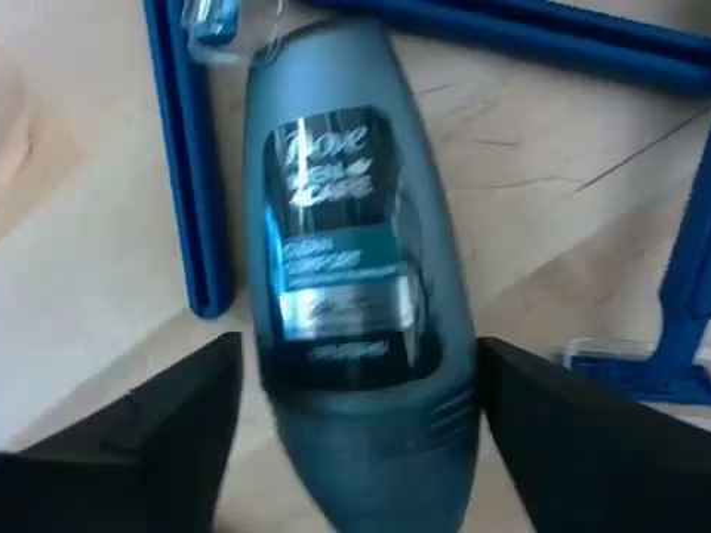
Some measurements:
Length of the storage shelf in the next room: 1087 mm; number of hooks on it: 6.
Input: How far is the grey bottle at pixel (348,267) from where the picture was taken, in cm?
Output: 9 centimeters
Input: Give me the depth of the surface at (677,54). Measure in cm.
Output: 11 centimeters
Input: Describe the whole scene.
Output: A grey-blue Dove Men+Care bottle lies on a pale wooden surface, between two dark gripper fingers at the bottom of the view. Several blue plastic pieces are around it, with some clear plastic near the top of the bottle and at the right. The image is slightly blurry.
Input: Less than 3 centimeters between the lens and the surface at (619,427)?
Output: No
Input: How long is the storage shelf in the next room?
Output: The storage shelf is 1087 mm long.
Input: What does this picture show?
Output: It shows a Dove Men+Care bottle on a light wooden surface between dark gripper fingers, with blue plastic items around it.
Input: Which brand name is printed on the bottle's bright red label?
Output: The label is dark, not red; it says Dove.
